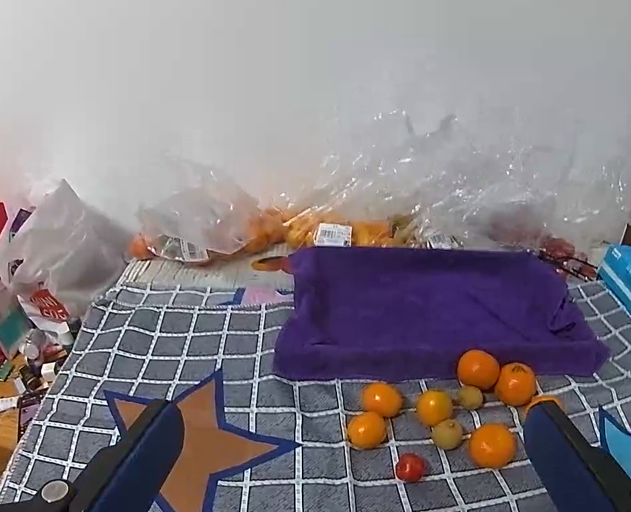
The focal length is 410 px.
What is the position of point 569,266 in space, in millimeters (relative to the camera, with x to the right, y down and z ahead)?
(399, 10, 556)

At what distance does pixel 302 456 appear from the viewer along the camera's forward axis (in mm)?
311

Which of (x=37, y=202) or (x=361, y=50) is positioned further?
(x=37, y=202)

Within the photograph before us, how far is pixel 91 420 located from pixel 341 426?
241 millimetres

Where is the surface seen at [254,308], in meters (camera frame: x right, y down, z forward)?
(-0.075, 0.064, 0.495)

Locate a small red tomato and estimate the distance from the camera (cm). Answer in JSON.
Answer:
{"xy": [410, 466], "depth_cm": 28.5}

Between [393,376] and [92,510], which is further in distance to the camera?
[393,376]

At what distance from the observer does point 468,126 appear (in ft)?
2.05

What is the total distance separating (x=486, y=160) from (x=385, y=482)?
44.3cm

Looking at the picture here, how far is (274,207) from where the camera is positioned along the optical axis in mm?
667

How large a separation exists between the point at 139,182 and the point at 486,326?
0.60 metres

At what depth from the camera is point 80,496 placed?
0.06 meters

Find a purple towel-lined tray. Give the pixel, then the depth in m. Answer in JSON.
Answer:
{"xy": [428, 314], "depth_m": 0.479}

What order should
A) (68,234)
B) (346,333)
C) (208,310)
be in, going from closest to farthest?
1. (346,333)
2. (208,310)
3. (68,234)

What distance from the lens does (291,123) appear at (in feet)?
2.07

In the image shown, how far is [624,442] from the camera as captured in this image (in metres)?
0.29

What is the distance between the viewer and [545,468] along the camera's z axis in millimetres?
83

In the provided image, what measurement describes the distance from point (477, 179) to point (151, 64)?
1.777ft

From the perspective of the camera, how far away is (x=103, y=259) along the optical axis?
635mm
